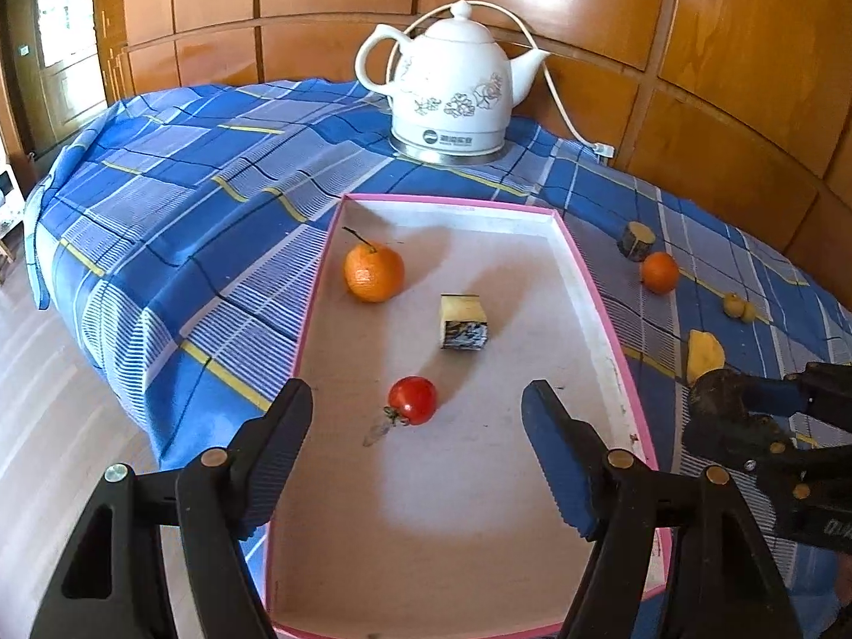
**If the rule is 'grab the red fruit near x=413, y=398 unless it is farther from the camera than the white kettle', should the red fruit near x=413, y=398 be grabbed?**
Yes

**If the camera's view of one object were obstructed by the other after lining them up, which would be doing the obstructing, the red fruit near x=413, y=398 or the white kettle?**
The red fruit

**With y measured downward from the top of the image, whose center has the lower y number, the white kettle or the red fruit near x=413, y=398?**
The white kettle

